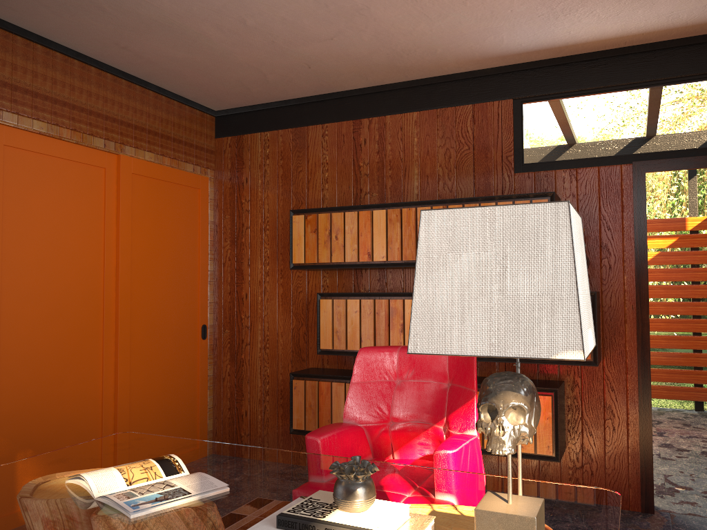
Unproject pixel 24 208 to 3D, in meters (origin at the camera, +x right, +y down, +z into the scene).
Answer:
(-1.73, -0.30, 3.23)

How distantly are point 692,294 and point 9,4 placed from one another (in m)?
6.16

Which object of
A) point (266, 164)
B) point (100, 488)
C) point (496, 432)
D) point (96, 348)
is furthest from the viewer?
point (266, 164)

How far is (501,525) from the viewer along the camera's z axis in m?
1.20

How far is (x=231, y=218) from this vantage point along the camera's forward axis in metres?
4.54

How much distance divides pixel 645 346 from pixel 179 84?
326cm

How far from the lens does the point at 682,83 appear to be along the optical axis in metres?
3.36

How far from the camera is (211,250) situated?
4584 millimetres

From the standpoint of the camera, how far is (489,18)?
10.1ft

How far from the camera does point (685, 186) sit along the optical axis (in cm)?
1051

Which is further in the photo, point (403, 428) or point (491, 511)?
point (403, 428)

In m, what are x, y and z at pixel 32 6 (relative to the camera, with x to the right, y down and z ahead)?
(-1.53, -1.23, 2.92)

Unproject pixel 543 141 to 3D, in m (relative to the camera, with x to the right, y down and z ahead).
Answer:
(1.13, -0.73, 3.65)

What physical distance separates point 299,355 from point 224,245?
1014 millimetres

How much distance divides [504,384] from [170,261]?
11.1 ft

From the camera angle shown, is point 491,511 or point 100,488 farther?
point 100,488

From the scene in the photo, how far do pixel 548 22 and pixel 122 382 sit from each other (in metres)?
3.17

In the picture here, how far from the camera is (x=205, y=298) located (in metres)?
4.50

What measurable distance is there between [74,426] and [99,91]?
1955mm

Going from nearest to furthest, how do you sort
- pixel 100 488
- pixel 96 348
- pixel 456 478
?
pixel 100 488 < pixel 456 478 < pixel 96 348

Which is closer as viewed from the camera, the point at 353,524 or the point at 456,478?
the point at 353,524

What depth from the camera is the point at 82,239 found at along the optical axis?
356 cm

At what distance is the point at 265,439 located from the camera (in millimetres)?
4350
